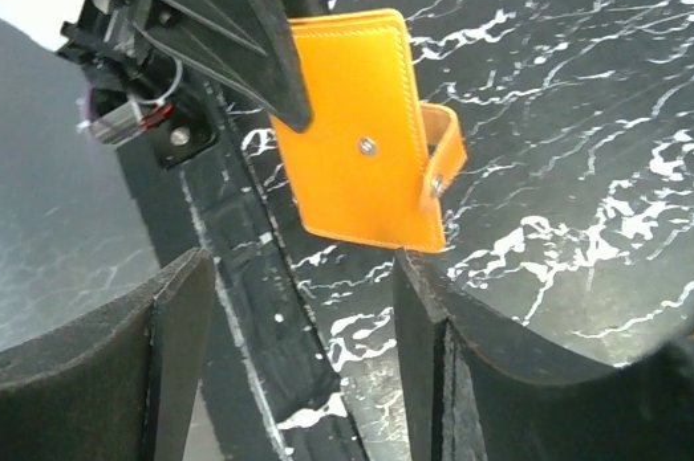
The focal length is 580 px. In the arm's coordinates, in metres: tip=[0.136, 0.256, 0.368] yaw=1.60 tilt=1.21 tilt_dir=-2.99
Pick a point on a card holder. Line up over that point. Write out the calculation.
Card holder: at (373, 160)
Spot straight below the gripper: (446, 342)
Offset right in the image ≈ 0.004 m
Offset up in the image ≈ 0.057 m
Image right, in the arm's axes = (cos(yaw), sin(yaw)) = (cos(1.60), sin(1.60)) = (-0.029, 1.000)
Image up, in the arm's axes = (-sin(yaw), cos(yaw)) = (-1.000, -0.029)
Move = offset right · image right + offset up · image up = 0.004 · (-0.029, 1.000) + 0.057 · (-1.000, -0.029) = (-0.057, 0.002) m
New position = tip + move = (0.136, 0.256) + (-0.057, 0.002) = (0.079, 0.258) m
Distance to move = √((-0.057)² + 0.002²) = 0.057 m
Lined up before the move (within 0.02 m)? 0.057 ≥ 0.02, so no
